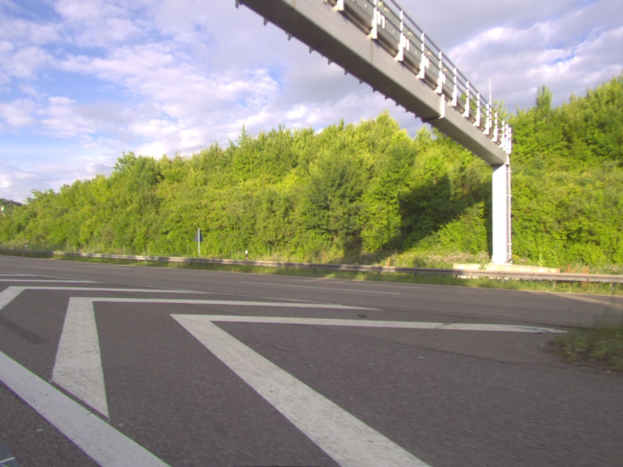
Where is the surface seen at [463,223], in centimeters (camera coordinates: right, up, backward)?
(978, 64, -2585)

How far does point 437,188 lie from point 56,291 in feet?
76.6

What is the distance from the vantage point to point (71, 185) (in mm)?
69932

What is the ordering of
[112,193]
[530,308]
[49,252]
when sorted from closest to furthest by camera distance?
[530,308]
[49,252]
[112,193]

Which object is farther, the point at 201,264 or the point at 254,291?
the point at 201,264

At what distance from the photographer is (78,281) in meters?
14.3

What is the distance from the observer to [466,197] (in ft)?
89.1

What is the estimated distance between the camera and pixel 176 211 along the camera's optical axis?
3576 centimetres

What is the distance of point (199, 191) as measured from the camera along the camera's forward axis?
3982cm

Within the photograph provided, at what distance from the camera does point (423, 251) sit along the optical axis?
26032 millimetres

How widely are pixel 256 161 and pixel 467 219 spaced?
89.5 ft

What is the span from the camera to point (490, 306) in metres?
9.65

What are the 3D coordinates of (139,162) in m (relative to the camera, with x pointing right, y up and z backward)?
(-23.92, 9.59, -52.29)

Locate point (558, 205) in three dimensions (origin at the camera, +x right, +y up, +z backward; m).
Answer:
(14.28, 1.60, -23.69)

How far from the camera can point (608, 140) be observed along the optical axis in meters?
29.5

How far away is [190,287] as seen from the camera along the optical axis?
12846mm

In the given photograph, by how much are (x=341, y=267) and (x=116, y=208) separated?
36.6 m

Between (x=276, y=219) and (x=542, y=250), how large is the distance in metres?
17.5

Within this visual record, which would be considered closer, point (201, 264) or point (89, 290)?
point (89, 290)

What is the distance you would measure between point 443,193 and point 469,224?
2476 millimetres

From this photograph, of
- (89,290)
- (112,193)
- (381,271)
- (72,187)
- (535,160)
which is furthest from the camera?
(72,187)

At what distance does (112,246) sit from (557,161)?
139 feet

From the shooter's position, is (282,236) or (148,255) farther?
(148,255)
